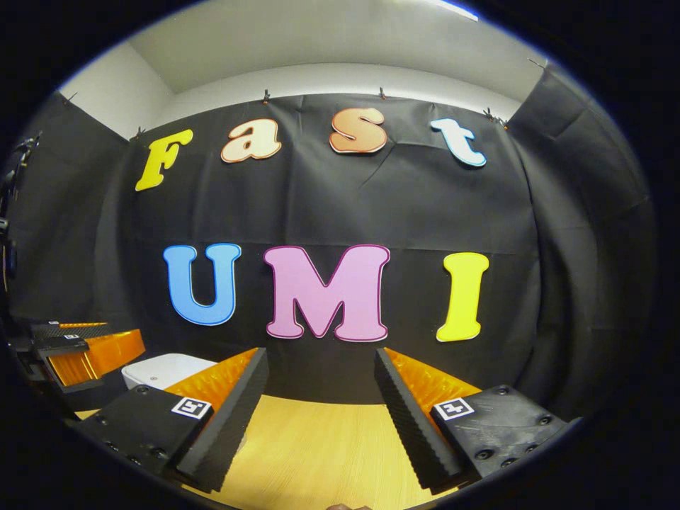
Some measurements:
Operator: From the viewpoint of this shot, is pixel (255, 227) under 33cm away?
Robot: No
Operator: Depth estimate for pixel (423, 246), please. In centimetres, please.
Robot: About 58.9cm
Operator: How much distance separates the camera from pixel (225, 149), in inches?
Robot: About 25.1in
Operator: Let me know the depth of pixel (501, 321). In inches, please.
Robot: About 22.2in
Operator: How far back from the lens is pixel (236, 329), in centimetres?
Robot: About 60.4cm
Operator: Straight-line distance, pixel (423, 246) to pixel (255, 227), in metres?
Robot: About 0.477m
